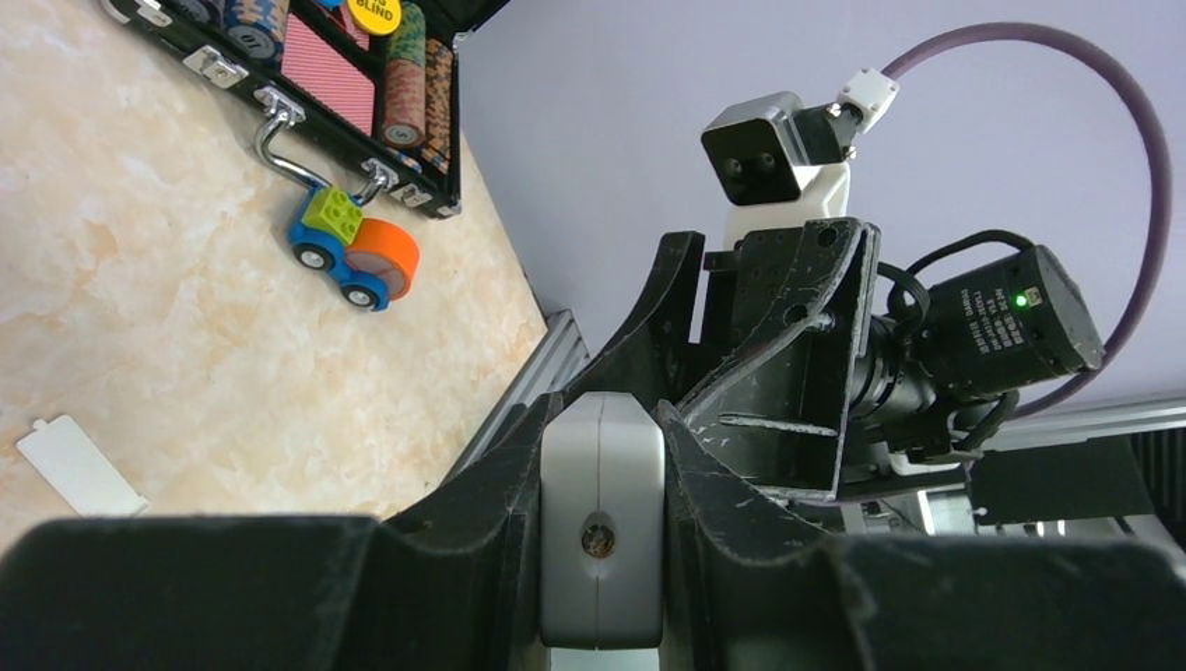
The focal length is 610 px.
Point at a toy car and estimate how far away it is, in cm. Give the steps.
Location: (347, 245)
Edge pixels: (298, 214), (409, 287)
Size in the image = sqrt((409 - 298)**2 + (287 - 214)**2) = 133 px
True size ~ 9.3 cm
Distance = focal length * true size / size in the image = 610 * 9.3 / 133 = 42.7 cm
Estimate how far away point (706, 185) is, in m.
0.72
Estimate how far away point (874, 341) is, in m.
0.27
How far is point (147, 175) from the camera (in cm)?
35.0
